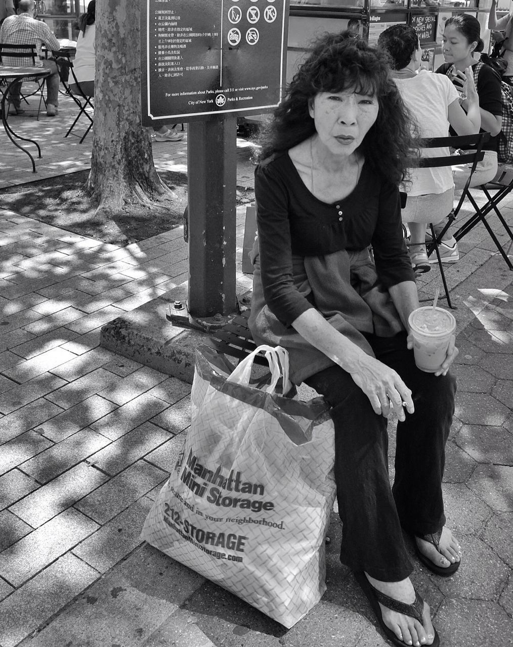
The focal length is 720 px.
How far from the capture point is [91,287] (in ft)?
15.1

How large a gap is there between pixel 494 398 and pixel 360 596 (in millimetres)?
1503

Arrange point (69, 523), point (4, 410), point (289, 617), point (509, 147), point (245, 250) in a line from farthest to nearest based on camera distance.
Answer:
point (509, 147)
point (245, 250)
point (4, 410)
point (69, 523)
point (289, 617)

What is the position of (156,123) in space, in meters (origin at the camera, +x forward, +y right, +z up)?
(3.09, -0.43, 0.86)

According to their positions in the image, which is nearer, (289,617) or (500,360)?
(289,617)

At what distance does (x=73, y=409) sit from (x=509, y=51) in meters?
6.25

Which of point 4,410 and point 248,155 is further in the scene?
point 248,155

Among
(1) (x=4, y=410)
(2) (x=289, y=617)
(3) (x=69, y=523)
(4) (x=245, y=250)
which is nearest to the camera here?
(2) (x=289, y=617)

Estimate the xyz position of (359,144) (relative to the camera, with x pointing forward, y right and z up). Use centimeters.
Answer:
(242, 35, 60)

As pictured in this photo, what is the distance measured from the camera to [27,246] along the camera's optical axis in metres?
5.29

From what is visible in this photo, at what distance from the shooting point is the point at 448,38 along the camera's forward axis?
4.88 meters

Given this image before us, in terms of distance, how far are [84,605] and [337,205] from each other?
151 cm

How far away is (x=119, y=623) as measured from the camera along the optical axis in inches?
84.7

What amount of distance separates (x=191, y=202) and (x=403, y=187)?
1.10 m

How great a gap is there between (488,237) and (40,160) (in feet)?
15.6

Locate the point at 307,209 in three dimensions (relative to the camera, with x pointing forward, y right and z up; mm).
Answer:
(2398, 169, 380)

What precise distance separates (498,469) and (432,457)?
75 cm

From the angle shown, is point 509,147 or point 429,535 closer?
point 429,535

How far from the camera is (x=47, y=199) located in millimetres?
6395

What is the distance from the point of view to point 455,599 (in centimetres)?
227

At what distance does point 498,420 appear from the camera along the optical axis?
10.7 ft

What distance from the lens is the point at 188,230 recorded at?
3.55 meters

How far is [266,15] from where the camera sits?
3.37 metres
